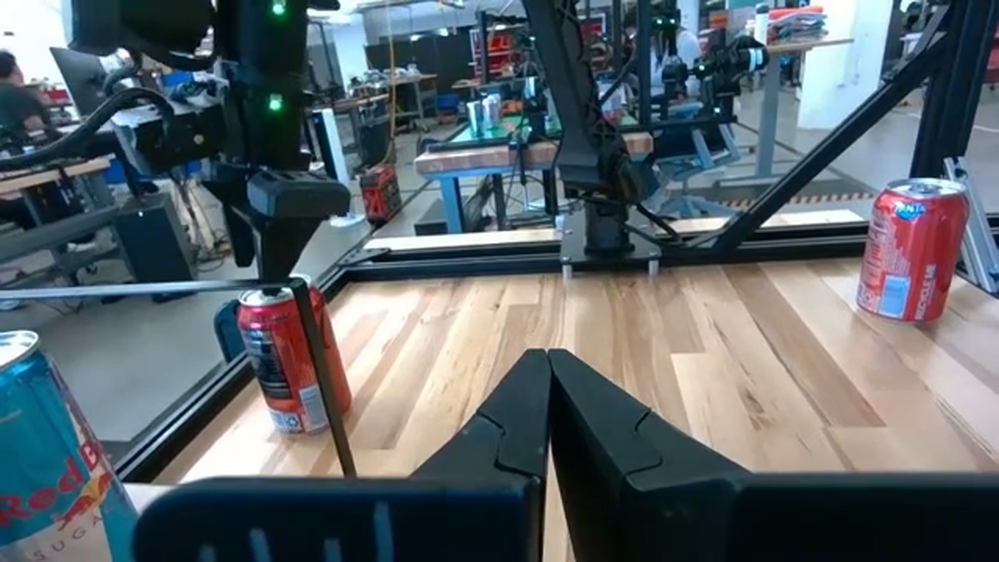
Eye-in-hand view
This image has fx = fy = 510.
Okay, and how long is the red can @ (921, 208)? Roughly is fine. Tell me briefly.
I make the red can @ (921, 208) about 12 centimetres.
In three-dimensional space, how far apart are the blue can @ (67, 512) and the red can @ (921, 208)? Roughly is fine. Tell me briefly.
I'd say 60 centimetres.
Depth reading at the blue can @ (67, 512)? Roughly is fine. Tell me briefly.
I'd estimate 21 centimetres.
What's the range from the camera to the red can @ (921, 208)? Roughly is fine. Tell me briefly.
Depth: 42 centimetres.
